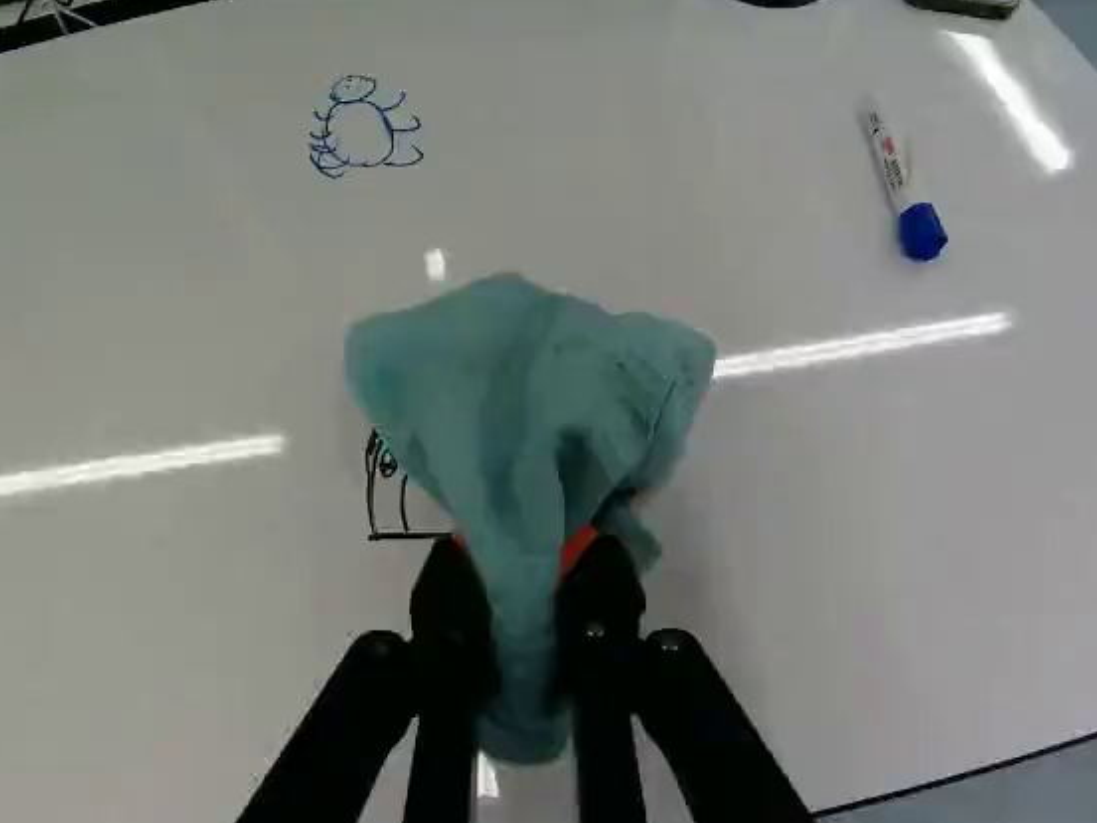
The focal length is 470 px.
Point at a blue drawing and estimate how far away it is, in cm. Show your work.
Location: (358, 134)
Endpoints: (316, 129), (417, 120)
Size in the image = √((417 − 316)² + (129 − 120)²) = 101 px
Actual size ≈ 6.8 cm
Distance = focal length × actual size ÷ size in the image = 470 × 6.8 ÷ 101 = 31.6 cm
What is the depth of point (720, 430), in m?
0.230
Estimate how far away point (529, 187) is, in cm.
28.9
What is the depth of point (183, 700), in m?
0.200
